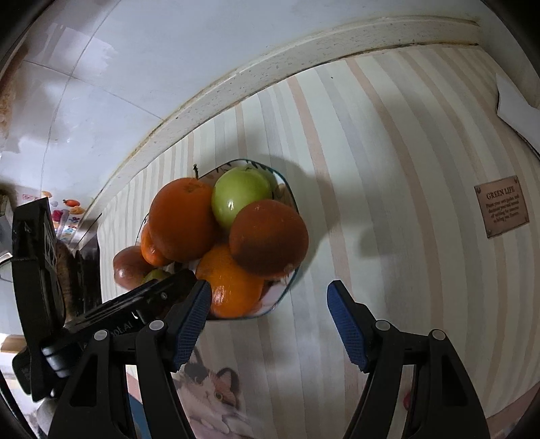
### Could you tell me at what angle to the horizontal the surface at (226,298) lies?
30°.

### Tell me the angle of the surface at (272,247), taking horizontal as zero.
24°.

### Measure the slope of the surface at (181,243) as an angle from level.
47°.

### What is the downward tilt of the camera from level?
60°.

